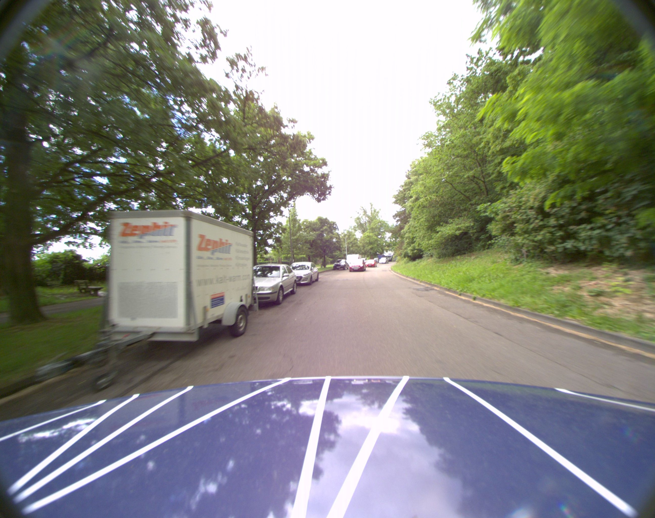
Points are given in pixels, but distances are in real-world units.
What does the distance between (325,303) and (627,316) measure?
24.4 ft

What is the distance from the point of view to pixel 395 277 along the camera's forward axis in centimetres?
2049

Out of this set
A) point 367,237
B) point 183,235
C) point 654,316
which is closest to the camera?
point 183,235

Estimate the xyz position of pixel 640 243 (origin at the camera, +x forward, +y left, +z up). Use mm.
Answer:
(5189, -7044, 414)

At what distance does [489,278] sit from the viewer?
962cm

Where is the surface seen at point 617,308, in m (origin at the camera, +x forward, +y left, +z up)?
(4.81, -6.04, -0.98)

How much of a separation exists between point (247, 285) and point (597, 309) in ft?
26.1

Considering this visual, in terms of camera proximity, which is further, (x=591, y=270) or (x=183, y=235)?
(x=591, y=270)

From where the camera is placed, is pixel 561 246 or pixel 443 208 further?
pixel 443 208

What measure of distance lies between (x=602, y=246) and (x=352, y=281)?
1282cm

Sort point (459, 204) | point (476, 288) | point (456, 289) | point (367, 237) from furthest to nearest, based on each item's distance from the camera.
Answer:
point (367, 237) > point (459, 204) > point (456, 289) > point (476, 288)

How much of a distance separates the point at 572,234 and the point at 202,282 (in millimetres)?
10188

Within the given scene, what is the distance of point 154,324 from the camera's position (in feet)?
11.6

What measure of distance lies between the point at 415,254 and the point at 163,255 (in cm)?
2972

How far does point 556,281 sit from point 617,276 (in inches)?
51.3

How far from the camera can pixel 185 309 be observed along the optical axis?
356 cm

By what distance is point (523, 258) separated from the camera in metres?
9.66

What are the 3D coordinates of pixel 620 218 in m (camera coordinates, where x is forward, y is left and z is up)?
(5.84, -7.40, 1.10)

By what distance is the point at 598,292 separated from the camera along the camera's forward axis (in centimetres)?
559

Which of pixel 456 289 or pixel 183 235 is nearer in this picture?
pixel 183 235

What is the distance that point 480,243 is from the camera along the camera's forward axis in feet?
55.6

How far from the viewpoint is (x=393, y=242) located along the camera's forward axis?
80.0m

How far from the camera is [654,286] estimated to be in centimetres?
481
